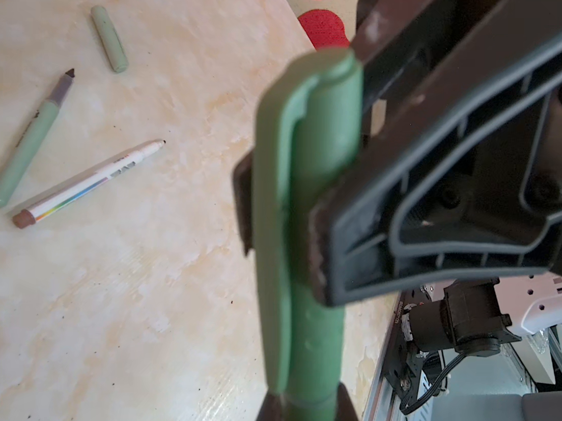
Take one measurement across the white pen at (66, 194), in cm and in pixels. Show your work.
Actual span ≈ 12.6 cm
Endpoints: (14, 224), (161, 140)
Span in pixels = √((161 − 14)² + (224 − 140)²) = 169 px
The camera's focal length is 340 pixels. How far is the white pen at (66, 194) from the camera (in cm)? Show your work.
Depth = focal length × actual span ÷ span in pixels = 340 × 12.6 ÷ 169 = 25.3 cm
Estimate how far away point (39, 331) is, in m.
0.209
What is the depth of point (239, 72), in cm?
44.3
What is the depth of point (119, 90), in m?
0.307
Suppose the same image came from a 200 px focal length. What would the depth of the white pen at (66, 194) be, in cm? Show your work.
Depth = focal length × actual span ÷ span in pixels = 200 × 12.6 ÷ 169 = 14.9 cm
